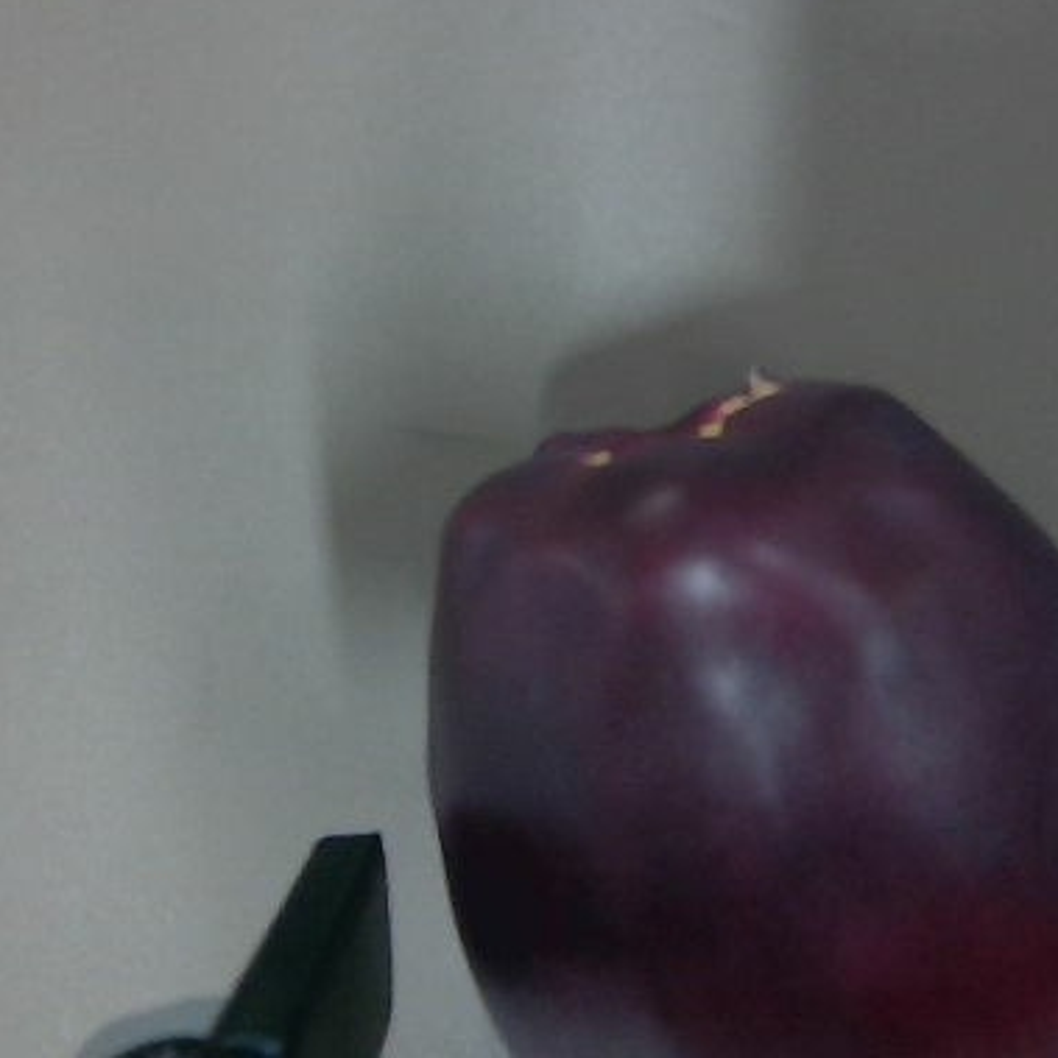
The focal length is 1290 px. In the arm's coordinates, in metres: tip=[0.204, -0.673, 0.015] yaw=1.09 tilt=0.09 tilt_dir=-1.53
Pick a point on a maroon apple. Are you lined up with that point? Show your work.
Maroon apple: pixel (799, 777)
Going straight down, the gripper lands at: (775, 857)
Error right in the picture ≈ 0.003 m
Error up in the picture ≈ 0.025 m
Picture right, in the arm's axes = (cos(yaw), sin(yaw)) = (cos(1.09), sin(1.09)) = (0.462, 0.887)
Picture up, in the arm's axes = (-sin(yaw), cos(yaw)) = (-0.887, 0.462)
Move = error right × picture right + error up × picture up = 0.003 × (0.462, 0.887) + 0.025 × (-0.887, 0.462) = (-0.021, 0.014) m
Goal = tip + move = (0.204, -0.673) + (-0.021, 0.014) = (0.183, -0.659) m
Distance to move = √((-0.021)² + 0.014²) = 0.025 m
Lined up (within 0.02 m)? 0.025 ≥ 0.02, so no
